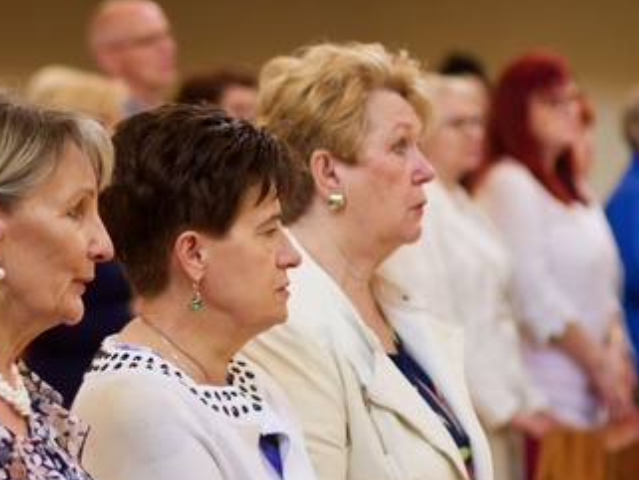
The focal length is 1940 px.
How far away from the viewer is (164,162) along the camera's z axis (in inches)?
87.5

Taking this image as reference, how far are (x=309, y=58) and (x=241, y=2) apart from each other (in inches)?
245

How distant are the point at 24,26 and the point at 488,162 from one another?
4004mm

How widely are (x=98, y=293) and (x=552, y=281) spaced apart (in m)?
2.05

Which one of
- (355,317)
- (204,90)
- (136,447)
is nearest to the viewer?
(136,447)

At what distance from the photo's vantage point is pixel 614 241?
6.03 metres

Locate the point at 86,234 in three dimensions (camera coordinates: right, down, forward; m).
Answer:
(-0.24, -0.01, 1.97)

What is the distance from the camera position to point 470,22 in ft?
29.1

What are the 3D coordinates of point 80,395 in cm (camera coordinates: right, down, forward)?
(-27, 18, 218)

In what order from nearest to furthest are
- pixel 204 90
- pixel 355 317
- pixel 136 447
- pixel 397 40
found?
pixel 136 447, pixel 355 317, pixel 204 90, pixel 397 40

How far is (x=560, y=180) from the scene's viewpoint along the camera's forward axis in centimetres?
555

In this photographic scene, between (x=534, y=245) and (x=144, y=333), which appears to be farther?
(x=534, y=245)

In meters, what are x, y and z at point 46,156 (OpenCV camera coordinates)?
(-0.27, -0.08, 1.95)

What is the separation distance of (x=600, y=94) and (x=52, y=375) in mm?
5718

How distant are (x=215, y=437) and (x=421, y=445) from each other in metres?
0.56

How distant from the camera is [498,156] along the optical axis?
5539 millimetres

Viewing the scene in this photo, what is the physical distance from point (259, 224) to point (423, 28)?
6.72 m

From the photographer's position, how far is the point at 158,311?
2.24 meters

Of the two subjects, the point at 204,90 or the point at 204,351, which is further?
the point at 204,90

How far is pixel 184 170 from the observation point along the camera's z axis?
7.27ft

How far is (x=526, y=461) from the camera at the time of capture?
5107 millimetres

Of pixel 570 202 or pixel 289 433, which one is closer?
pixel 289 433

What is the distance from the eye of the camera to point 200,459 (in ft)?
6.87
